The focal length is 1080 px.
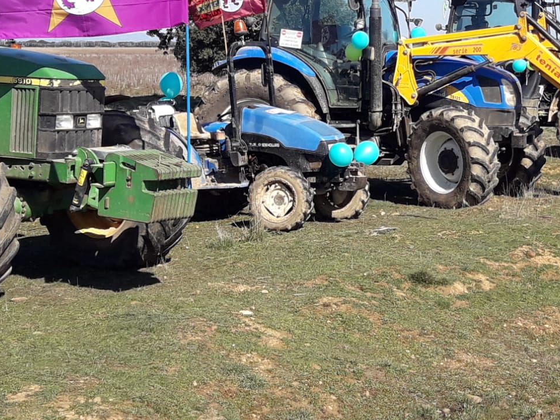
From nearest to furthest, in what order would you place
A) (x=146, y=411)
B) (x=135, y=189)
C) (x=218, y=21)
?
(x=146, y=411) → (x=135, y=189) → (x=218, y=21)

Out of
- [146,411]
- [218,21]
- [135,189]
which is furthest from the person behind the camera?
[218,21]

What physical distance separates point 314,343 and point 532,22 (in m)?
8.32

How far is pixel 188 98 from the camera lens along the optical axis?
9.44 meters

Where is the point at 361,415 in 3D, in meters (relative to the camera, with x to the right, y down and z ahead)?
(0.50, 1.24, 6.55)

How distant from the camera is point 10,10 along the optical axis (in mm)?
7907

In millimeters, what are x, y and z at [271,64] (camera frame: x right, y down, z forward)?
(-90, -1634, 12103)

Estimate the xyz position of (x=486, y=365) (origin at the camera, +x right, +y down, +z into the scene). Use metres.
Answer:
(1.44, 1.09, 7.46)

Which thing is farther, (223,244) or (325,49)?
(325,49)

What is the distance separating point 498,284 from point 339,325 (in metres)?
1.90

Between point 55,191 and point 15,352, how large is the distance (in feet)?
6.61

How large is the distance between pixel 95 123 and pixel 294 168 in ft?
10.1

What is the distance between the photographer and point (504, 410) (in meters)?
6.82

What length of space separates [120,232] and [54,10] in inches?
73.7

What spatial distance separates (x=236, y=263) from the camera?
30.1 ft

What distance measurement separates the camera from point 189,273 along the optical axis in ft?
29.2

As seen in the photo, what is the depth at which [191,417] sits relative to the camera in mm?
6084

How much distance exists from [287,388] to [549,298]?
124 inches

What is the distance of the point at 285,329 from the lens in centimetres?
738

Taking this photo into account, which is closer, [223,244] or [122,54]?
[223,244]

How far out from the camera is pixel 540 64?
13951 mm

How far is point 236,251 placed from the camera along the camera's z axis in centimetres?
962

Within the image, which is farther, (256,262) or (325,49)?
(325,49)
